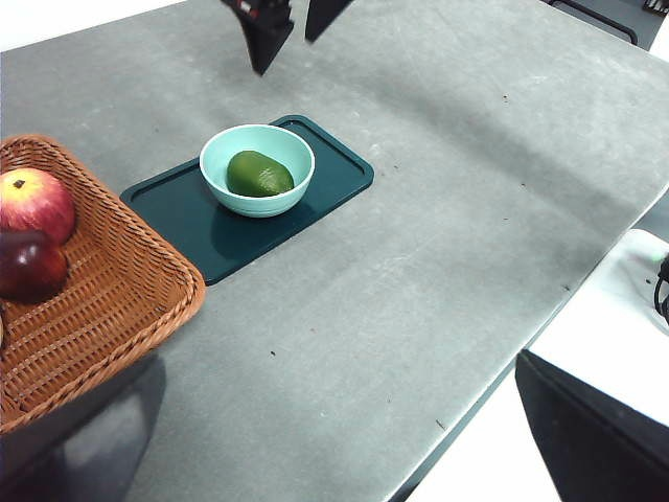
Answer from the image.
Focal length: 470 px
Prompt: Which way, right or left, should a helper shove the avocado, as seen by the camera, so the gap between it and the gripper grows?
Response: left

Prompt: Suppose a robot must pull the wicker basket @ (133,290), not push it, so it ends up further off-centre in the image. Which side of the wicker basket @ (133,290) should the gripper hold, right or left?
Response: left

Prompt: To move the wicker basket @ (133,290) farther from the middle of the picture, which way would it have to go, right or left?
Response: left

